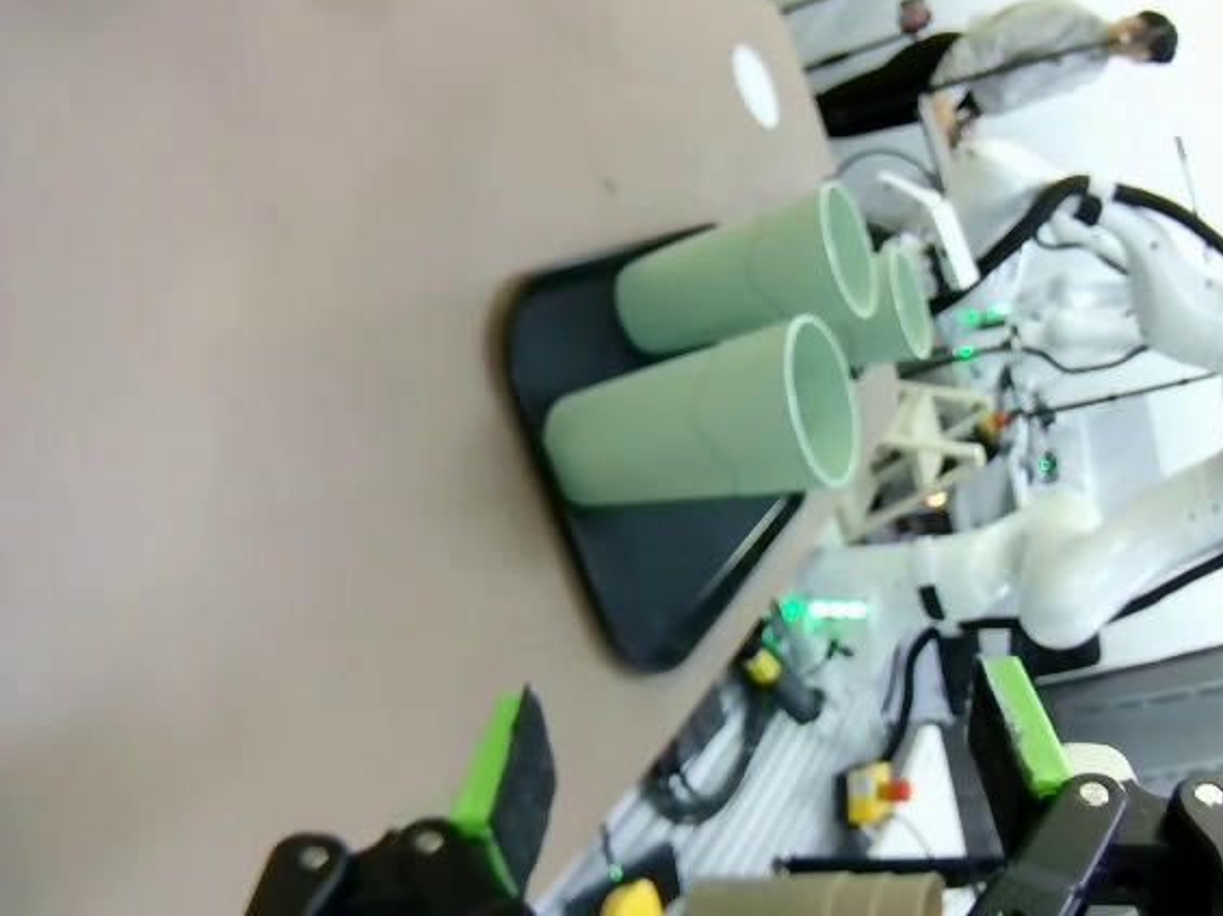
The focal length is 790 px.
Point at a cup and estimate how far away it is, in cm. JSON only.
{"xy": [747, 416], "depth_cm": 36.7}
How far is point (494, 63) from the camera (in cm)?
46.3
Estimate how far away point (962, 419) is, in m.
2.25
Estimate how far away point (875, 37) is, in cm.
269.9
